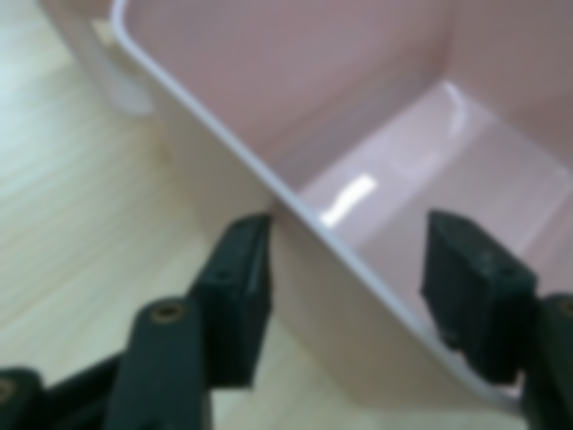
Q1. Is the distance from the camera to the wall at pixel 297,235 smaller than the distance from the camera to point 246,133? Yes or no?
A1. Yes.

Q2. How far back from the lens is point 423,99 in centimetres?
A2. From the viewpoint of this photo, point 423,99 is 26.7 centimeters away.

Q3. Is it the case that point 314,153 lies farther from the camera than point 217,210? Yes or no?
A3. Yes.

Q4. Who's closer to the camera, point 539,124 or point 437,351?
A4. The nearer to the camera, of point 539,124 and point 437,351, is point 437,351.

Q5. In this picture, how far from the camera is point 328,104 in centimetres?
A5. Along the camera's viewing axis, point 328,104 is 24.6 centimeters out.

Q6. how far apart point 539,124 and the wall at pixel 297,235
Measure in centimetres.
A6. The wall at pixel 297,235 lies at a distance from point 539,124 of about 22.9 centimeters.

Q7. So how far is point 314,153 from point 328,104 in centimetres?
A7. Straight-line distance, point 314,153 to point 328,104: 3.3 centimeters.

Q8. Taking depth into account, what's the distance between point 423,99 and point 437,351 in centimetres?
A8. The 3D distance between point 423,99 and point 437,351 comes to 23.7 centimeters.

